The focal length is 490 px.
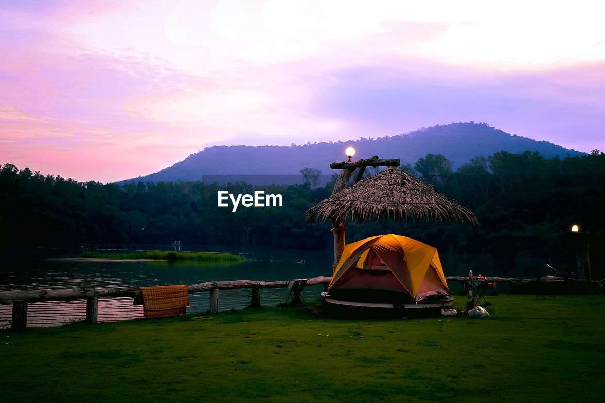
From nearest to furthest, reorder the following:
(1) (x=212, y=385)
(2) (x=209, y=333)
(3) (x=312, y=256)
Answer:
(1) (x=212, y=385), (2) (x=209, y=333), (3) (x=312, y=256)

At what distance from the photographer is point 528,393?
618 cm

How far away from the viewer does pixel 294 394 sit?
6197 millimetres

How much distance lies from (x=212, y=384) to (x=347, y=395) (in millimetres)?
1825

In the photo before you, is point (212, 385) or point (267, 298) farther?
point (267, 298)

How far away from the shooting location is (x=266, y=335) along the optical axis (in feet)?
34.8

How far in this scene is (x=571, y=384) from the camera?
21.5 ft

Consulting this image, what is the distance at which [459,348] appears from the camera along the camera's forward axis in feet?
29.1

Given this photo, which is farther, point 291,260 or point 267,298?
point 291,260

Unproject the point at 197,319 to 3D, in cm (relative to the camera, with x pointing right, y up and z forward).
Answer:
(-277, -312, 1302)

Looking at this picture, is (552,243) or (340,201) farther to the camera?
(552,243)

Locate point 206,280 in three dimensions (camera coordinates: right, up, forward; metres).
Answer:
(-6.64, -5.51, 34.10)

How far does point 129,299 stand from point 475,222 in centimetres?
1555

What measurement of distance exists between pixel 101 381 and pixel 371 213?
945 cm

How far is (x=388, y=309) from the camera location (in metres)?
13.2

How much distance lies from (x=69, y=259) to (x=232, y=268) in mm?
20463

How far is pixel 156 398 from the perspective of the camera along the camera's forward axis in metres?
5.96

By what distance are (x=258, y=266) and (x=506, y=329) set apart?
42.6m

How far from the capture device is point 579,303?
1571 centimetres

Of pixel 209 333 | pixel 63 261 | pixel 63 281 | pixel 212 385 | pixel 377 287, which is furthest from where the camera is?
pixel 63 261

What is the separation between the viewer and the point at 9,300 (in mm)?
10258

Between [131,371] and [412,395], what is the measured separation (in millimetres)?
4066

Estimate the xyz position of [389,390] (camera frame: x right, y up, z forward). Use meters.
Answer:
(1.11, -2.42, 6.31)
